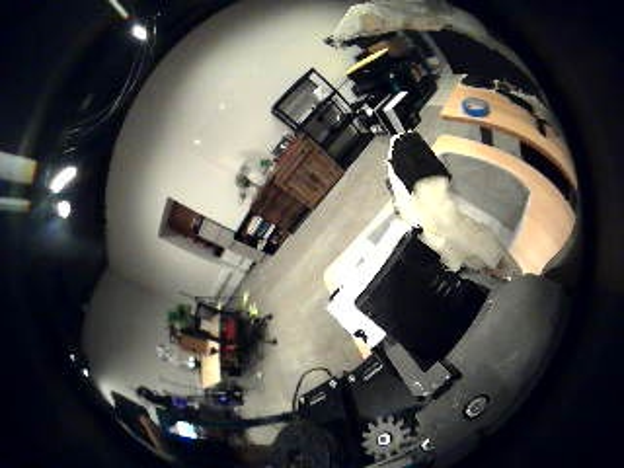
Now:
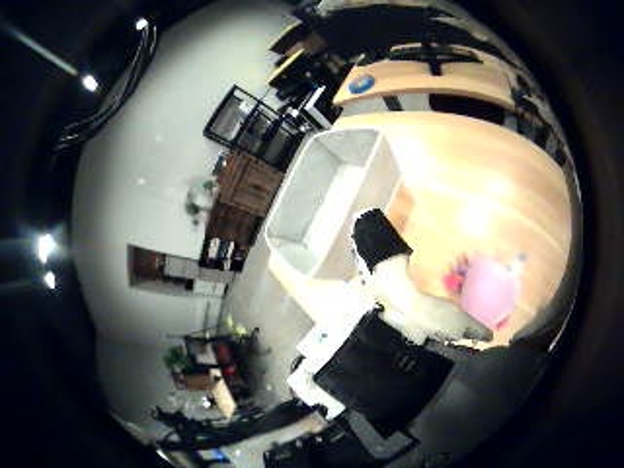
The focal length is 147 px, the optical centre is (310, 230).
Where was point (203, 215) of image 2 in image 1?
[253, 190]
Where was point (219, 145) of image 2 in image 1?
[285, 125]
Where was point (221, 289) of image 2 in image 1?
[247, 265]
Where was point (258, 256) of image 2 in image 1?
[294, 246]
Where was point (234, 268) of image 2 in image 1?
[267, 250]
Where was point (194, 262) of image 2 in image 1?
[230, 232]
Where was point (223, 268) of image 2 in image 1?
[256, 246]
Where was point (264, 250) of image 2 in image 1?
[303, 242]
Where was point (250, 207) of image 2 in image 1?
[301, 196]
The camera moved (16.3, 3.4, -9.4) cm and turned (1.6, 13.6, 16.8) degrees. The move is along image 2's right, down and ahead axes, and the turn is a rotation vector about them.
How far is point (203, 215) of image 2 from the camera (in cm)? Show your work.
Match in image 1: (253, 190)
Lens distortion: too large to triangulate
Estimated depth ≈ 202.5 cm
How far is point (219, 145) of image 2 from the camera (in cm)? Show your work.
Match in image 1: (285, 125)
Lens distortion: too large to triangulate
Estimated depth ≈ 182.5 cm
